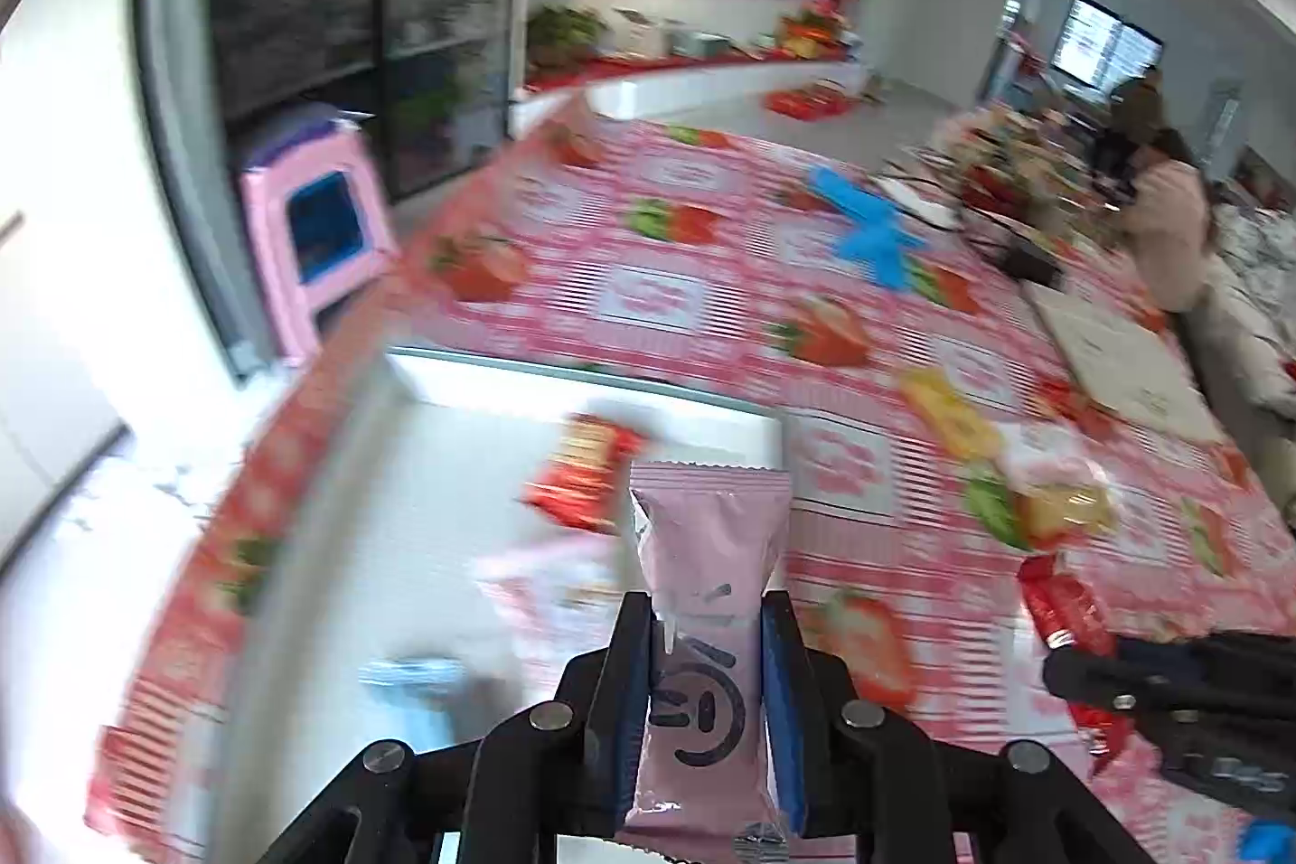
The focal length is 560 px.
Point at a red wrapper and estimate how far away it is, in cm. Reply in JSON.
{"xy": [573, 487], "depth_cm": 23.6}
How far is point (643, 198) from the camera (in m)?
0.470
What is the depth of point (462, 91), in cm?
125.5
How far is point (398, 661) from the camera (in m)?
0.193
